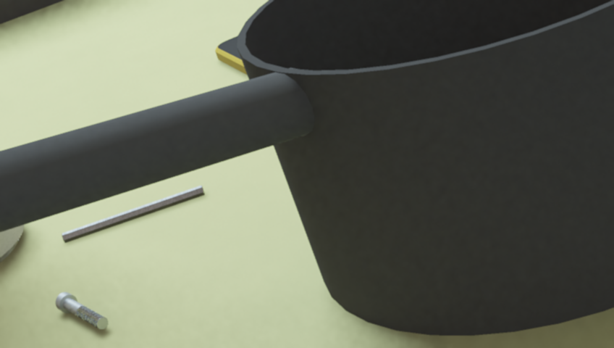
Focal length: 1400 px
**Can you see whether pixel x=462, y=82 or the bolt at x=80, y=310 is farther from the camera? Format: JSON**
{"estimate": "bolt at x=80, y=310"}

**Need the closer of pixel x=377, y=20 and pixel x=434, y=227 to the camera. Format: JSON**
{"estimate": "pixel x=434, y=227"}

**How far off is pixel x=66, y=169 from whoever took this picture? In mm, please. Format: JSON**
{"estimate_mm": 394}

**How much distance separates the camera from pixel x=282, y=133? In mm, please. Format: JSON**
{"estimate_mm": 435}

